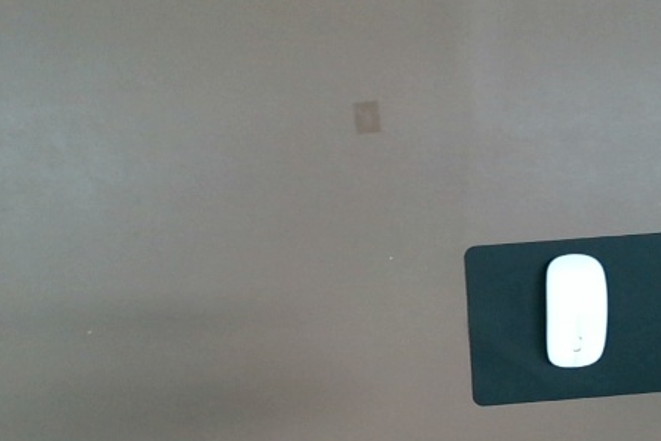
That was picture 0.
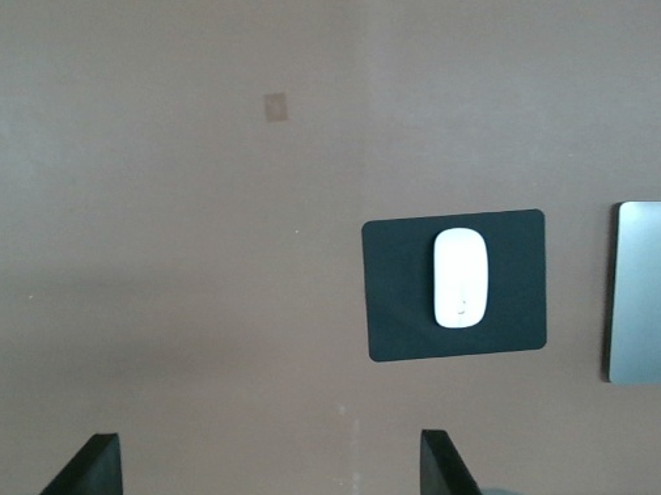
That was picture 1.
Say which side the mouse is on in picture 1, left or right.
Right

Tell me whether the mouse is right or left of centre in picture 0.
Right

